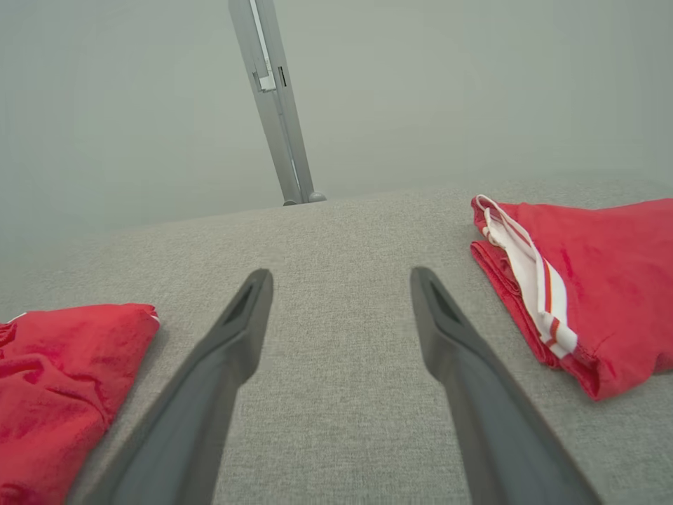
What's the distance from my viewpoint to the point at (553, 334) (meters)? ~0.188 m
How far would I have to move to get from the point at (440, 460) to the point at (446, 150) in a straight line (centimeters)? ~60.8 cm
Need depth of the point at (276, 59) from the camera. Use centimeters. ~59.5 cm
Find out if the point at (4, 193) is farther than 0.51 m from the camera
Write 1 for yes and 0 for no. 1
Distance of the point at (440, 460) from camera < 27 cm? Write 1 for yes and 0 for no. 1
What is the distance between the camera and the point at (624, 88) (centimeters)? ~59.2 cm
